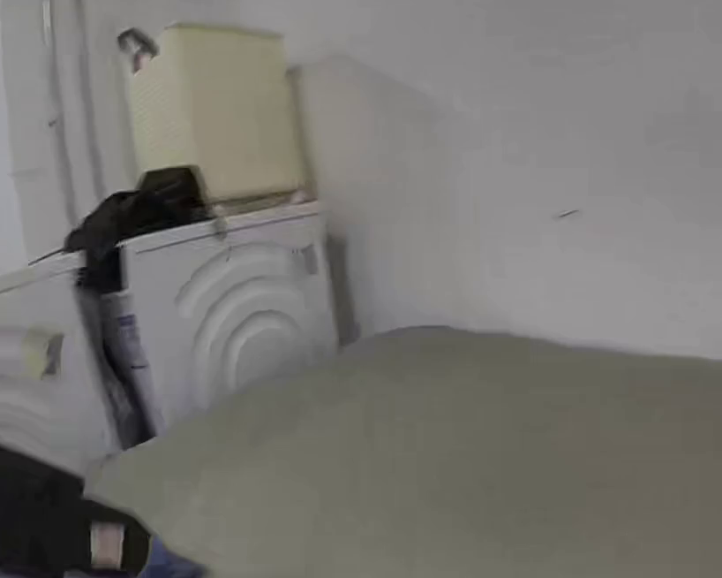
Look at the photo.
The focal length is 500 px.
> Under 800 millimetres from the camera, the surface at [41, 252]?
no
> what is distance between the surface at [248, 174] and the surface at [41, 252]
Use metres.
0.848 metres
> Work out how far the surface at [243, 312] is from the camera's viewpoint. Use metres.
1.070 metres
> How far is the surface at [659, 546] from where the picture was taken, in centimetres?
34.8 centimetres
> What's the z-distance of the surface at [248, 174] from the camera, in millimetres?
1213 millimetres
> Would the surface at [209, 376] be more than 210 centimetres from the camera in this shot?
no
